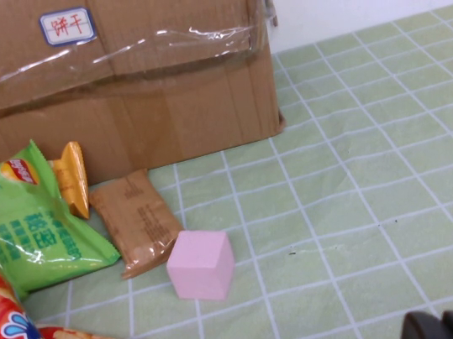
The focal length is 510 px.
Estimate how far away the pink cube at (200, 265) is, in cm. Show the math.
True size ≈ 5.0 cm
Edges: (200, 231), (200, 299)
Size in pixels = 299 - 231 = 68 px
Distance = focal length × true size / size in pixels = 510 × 5.0 / 68 = 37.5 cm
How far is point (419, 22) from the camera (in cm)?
63.1
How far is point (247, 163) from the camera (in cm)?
49.0
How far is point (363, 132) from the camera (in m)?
0.48
